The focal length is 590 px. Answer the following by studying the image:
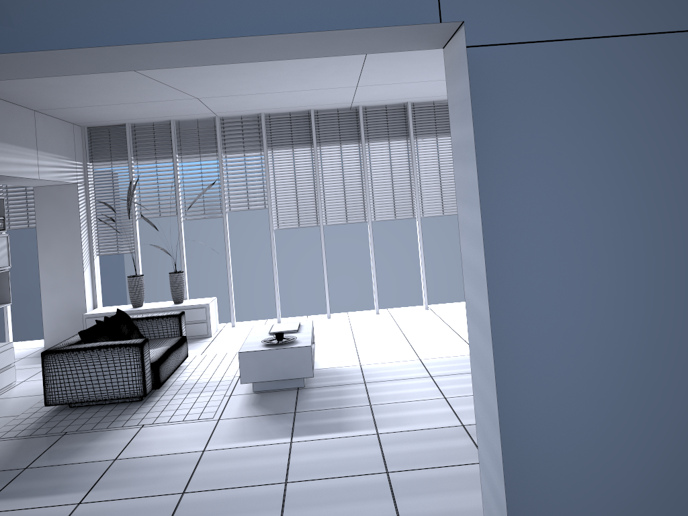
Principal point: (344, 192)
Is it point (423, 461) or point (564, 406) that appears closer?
point (564, 406)

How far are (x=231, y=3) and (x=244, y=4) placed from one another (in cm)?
6

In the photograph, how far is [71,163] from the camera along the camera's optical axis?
8076 millimetres

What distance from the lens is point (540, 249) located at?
2.46 meters

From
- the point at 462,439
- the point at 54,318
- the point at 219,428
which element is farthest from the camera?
the point at 54,318

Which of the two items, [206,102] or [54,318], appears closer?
[206,102]

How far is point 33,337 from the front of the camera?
51.2 feet

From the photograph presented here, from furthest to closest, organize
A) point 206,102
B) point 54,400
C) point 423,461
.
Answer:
1. point 206,102
2. point 54,400
3. point 423,461

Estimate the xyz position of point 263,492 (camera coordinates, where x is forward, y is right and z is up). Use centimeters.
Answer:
(340, -46, -173)

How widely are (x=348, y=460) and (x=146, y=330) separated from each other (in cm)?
363

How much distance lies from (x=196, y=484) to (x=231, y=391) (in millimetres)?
1846

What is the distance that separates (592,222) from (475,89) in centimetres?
74

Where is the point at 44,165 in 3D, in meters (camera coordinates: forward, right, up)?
(7.28, -3.68, 0.33)

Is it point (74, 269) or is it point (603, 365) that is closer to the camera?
point (603, 365)

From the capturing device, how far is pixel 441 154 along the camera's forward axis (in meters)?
8.85

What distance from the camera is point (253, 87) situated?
6820mm

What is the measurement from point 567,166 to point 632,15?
0.70 metres

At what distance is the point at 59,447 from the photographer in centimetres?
438

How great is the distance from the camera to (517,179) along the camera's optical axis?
8.07 ft

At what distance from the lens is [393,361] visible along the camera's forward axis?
5.96m

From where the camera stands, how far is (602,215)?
2.47 meters

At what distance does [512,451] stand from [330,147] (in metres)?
6.62

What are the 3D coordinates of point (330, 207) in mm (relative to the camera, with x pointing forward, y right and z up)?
(8729, -193, -233)
